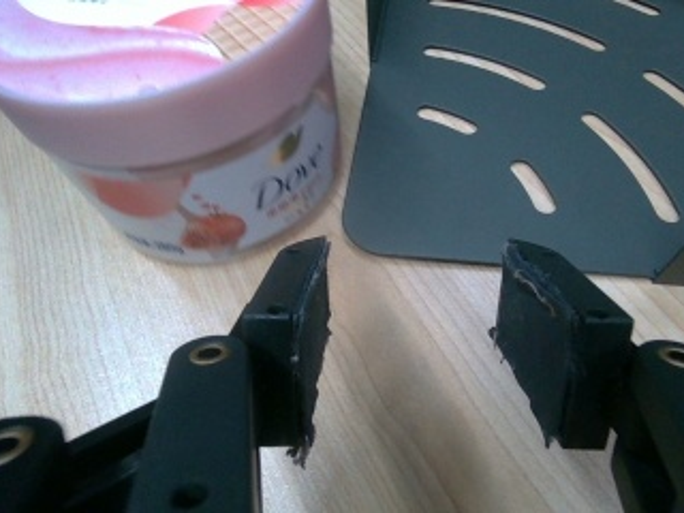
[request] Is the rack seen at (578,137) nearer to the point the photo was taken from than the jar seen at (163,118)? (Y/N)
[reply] N
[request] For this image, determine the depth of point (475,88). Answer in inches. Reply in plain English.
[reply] The depth of point (475,88) is 7.6 in.
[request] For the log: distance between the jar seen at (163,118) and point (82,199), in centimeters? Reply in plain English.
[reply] The Euclidean distance from the jar seen at (163,118) to point (82,199) measures 9.8 cm.
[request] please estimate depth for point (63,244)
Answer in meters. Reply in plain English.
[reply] Measured from the camera, point (63,244) is 0.171 m away.
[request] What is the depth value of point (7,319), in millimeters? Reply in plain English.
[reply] Looking through the camera, point (7,319) is about 157 mm away.
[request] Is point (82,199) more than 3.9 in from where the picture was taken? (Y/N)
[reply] Y
